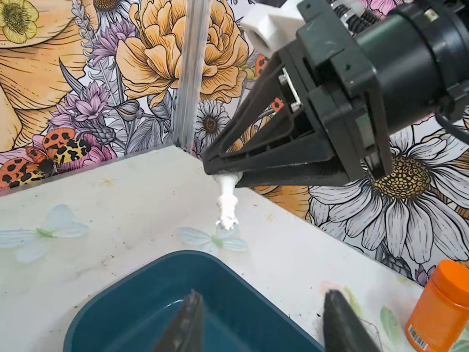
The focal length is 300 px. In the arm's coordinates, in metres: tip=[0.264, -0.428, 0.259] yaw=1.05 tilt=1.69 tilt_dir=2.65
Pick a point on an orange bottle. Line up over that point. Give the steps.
Orange bottle: pixel (447, 304)
Where the gripper would land: below the image
Error right in the image ≈ 0.258 m
Error up in the image ≈ 0.196 m
Image right, in the arm's axes = (cos(yaw), sin(yaw)) = (cos(1.05), sin(1.05)) = (0.498, 0.867)
Image up, in the arm's axes = (-sin(yaw), cos(yaw)) = (-0.867, 0.498)
Move = error right * image right + error up * image up = 0.258 * (0.498, 0.867) + 0.196 * (-0.867, 0.498) = (-0.041, 0.321) m
Target = tip + move = (0.264, -0.428) + (-0.041, 0.321) = (0.223, -0.107) m
Length of the move = sqrt((-0.041)^2 + 0.321^2) = 0.324 m
Lined up before the move (within 0.02 m)? 0.324 >= 0.02, so no
